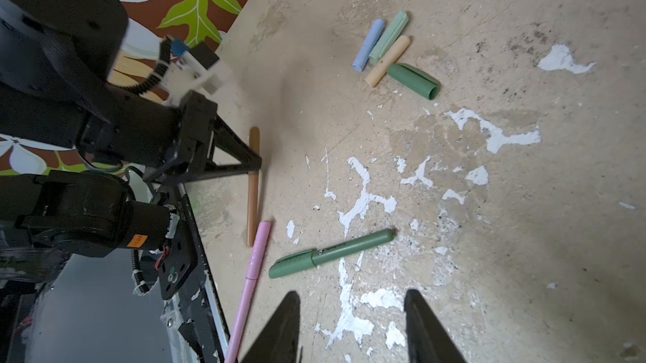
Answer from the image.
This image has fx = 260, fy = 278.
(1) Does the TCP fall short of the pink pen at pixel x=262, y=232 after 10 cm along its heading? Write 1 for yes and 0 for no.
Solution: 1
(2) Lateral offset direction of the pink pen at pixel x=262, y=232 relative to the TCP: left or right?
Solution: Left
(3) would 7 cm of forward travel leave the gripper short of the green pen at pixel x=305, y=259
Write 1 for yes and 0 for no.
Solution: 1
(4) Must the jaws be moved left so they line up with the green pen at pixel x=305, y=259? Write 1 for yes and 0 for no.
Solution: 1
